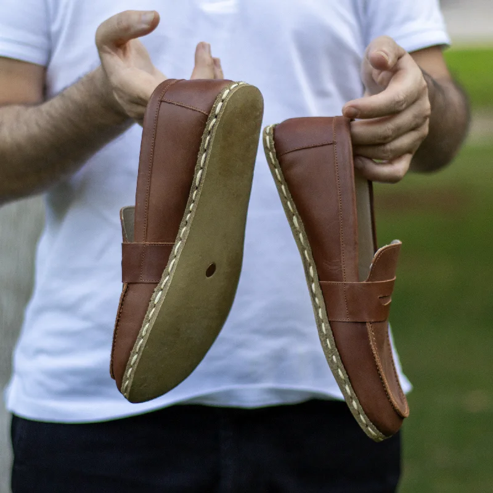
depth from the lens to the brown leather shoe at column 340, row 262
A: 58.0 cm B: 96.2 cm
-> B
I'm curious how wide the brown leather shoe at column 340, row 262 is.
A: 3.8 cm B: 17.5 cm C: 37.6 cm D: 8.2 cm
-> D
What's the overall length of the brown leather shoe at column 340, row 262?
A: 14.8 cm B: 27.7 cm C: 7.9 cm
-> B
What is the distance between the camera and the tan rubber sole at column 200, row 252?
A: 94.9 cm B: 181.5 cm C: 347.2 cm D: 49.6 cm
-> A
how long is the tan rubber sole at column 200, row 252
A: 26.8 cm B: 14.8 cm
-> A
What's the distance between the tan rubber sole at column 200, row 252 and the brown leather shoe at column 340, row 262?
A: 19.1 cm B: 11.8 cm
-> B
